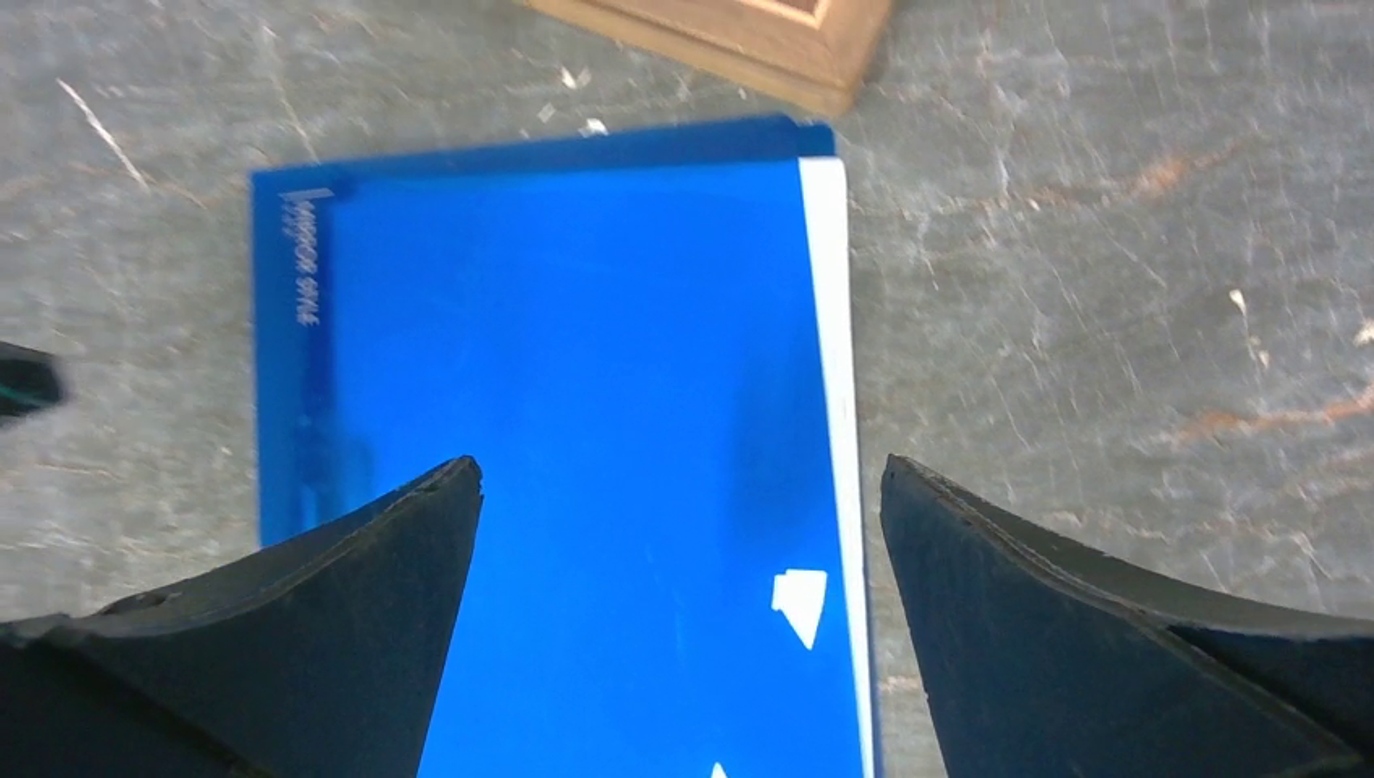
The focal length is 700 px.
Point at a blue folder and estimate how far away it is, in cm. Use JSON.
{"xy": [551, 320], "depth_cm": 29.4}
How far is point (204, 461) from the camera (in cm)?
30.7
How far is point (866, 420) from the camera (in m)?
0.282
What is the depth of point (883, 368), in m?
0.282
